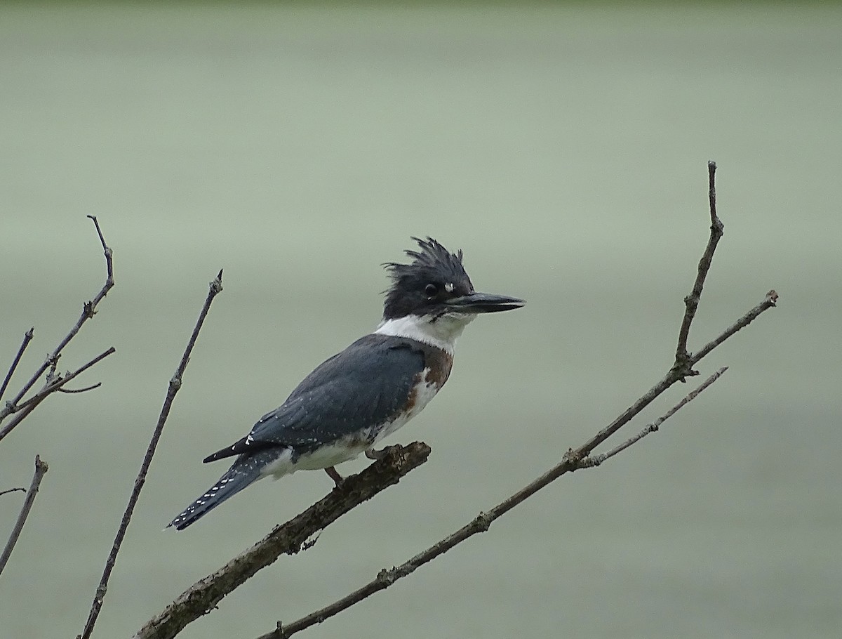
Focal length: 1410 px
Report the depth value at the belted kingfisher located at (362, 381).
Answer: The belted kingfisher located at (362, 381) is at a depth of 95.3 centimeters.
